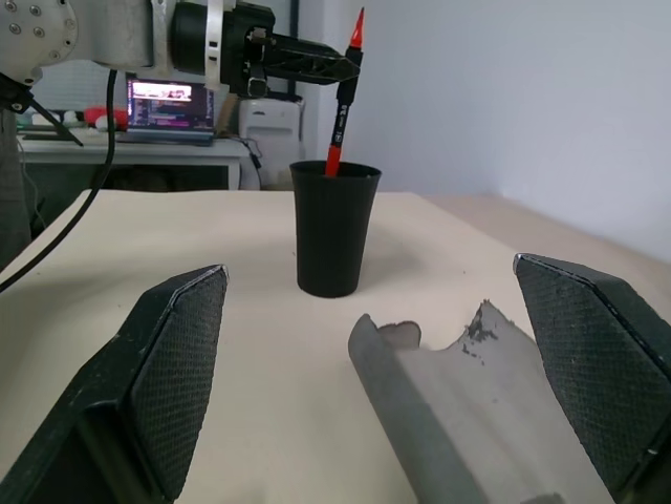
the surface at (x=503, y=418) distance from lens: 0.254m
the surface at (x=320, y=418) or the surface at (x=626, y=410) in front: the surface at (x=626, y=410)
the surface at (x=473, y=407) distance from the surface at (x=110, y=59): 0.341m
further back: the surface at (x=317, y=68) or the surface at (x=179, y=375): the surface at (x=317, y=68)
